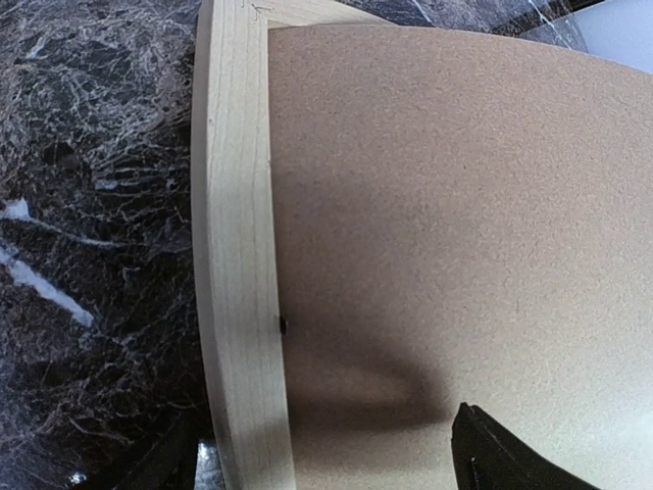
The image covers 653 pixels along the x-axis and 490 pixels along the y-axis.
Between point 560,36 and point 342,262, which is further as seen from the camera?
point 560,36

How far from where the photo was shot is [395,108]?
10.4 cm

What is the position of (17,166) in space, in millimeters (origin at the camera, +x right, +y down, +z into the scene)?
(-91, -24, 77)

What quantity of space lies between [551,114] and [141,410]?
0.572ft

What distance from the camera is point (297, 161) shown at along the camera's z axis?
102mm

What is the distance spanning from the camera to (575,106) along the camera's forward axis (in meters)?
0.102

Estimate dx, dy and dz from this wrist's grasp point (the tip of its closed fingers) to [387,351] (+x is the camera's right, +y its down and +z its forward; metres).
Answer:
(0.018, -0.022, 0.008)

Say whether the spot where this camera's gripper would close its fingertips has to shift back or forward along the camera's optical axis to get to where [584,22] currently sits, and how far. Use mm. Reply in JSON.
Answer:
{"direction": "forward", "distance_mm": 387}

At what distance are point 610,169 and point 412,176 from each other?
0.086 m

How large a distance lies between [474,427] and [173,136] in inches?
4.91

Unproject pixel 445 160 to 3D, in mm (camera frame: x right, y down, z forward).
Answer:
(40, -27, 103)

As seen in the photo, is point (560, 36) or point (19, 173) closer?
point (19, 173)

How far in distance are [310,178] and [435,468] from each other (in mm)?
106

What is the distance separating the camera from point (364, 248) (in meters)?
0.102

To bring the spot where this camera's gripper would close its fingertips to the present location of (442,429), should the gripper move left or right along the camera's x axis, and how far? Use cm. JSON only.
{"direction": "right", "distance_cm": 3.9}

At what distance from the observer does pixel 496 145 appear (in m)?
0.103

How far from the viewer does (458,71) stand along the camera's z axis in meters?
0.104

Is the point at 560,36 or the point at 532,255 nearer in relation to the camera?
the point at 532,255

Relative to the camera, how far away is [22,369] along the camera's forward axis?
0.075m

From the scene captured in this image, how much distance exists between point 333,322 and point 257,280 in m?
0.025

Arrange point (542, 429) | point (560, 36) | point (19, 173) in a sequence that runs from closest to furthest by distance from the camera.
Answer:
point (19, 173)
point (542, 429)
point (560, 36)

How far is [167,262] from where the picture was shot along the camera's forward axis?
0.336 feet

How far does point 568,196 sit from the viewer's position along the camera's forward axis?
0.333 feet

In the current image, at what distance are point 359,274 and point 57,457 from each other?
11.7cm

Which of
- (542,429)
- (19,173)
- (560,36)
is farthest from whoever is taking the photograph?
(560,36)

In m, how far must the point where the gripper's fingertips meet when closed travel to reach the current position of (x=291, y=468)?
0.020

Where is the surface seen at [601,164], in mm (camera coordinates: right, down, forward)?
(109, -31, 101)
